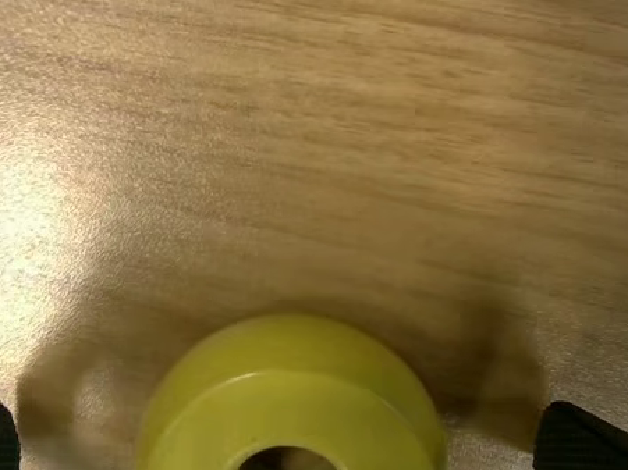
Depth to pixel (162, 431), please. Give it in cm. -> Pixel (162, 431) sits about 7.6 centimetres away.
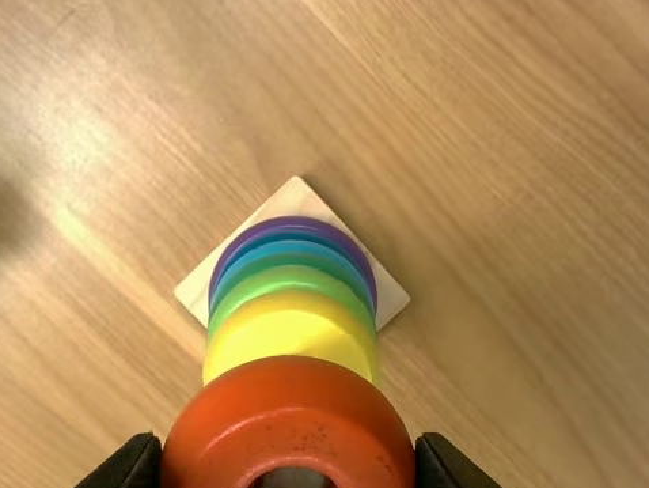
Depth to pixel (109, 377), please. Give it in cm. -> Pixel (109, 377) sits about 27.2 centimetres away.
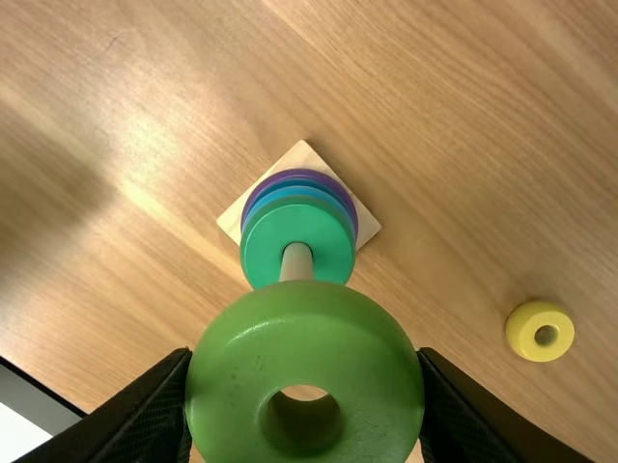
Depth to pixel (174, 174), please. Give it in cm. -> Pixel (174, 174) sits about 27.2 centimetres away.
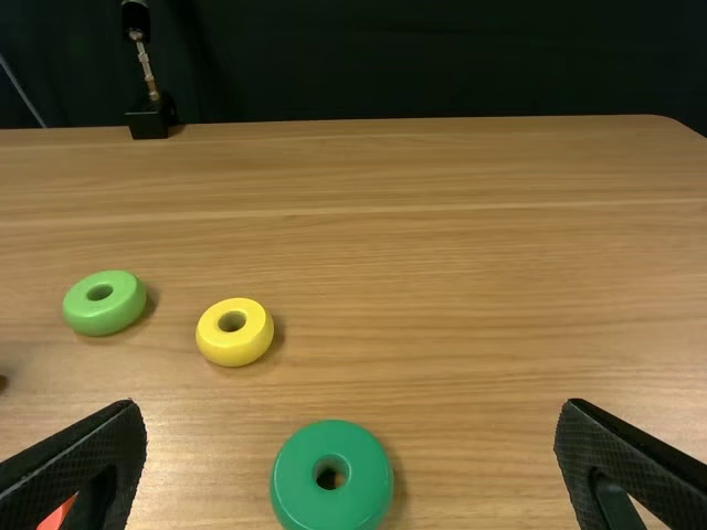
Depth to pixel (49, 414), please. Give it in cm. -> Pixel (49, 414) sits about 24.7 centimetres away.
